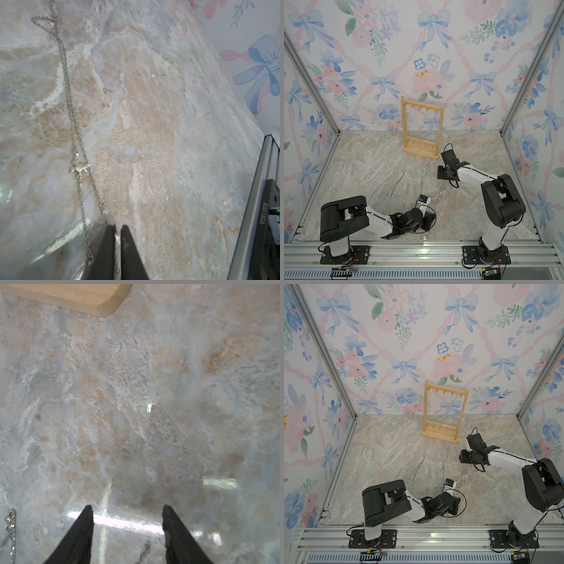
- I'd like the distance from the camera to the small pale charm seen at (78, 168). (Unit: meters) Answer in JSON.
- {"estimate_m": 0.102}
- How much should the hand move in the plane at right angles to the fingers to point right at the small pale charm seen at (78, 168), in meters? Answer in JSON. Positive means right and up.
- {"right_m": -0.026, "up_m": 0.028}
